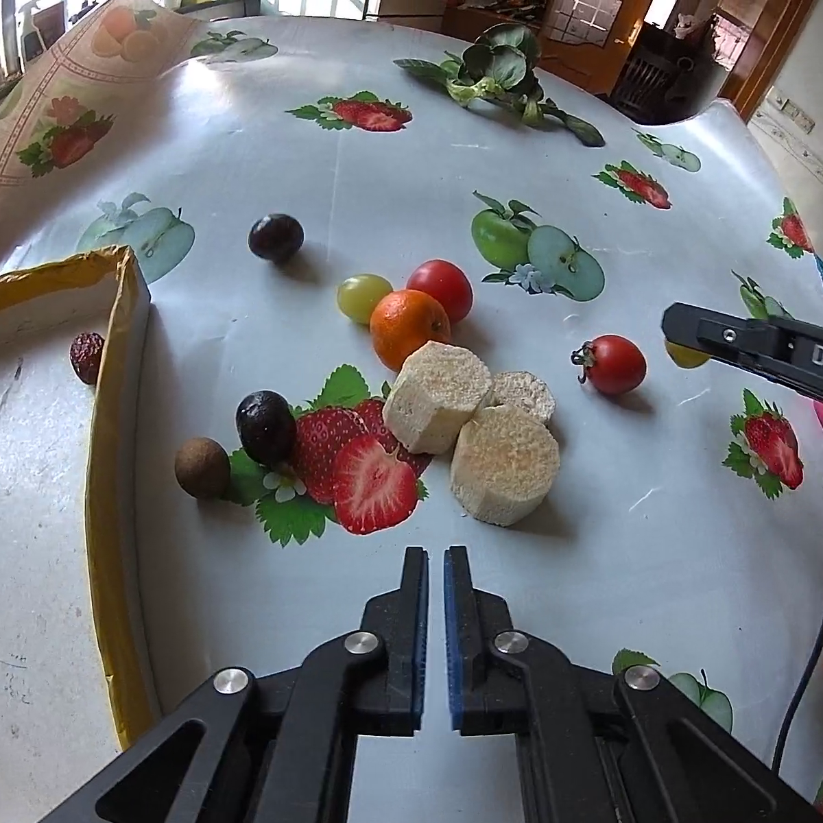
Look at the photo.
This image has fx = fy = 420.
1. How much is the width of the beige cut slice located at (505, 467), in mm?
around 38 mm
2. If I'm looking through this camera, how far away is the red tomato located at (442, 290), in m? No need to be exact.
around 0.18 m
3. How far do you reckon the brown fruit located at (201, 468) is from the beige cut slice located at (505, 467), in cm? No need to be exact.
around 11 cm
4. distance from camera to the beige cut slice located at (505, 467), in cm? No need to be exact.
around 15 cm
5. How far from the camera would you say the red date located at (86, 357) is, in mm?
around 137 mm
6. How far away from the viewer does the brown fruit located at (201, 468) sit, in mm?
around 133 mm
